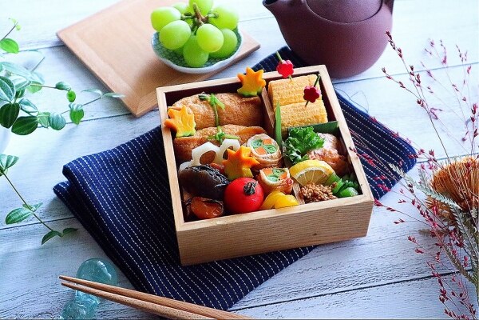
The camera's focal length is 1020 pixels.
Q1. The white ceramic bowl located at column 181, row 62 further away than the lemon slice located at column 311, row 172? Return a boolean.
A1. True

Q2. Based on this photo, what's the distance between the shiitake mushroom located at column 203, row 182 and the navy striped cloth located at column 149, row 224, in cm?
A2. Straight line: 8 cm.

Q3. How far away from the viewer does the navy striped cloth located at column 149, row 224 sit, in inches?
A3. 34 in from the camera.

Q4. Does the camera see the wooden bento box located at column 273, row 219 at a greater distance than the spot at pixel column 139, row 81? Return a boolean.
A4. False

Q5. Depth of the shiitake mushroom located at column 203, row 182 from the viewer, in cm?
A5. The camera is 81 cm from the shiitake mushroom located at column 203, row 182.

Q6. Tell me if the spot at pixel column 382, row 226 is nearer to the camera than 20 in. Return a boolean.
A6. False

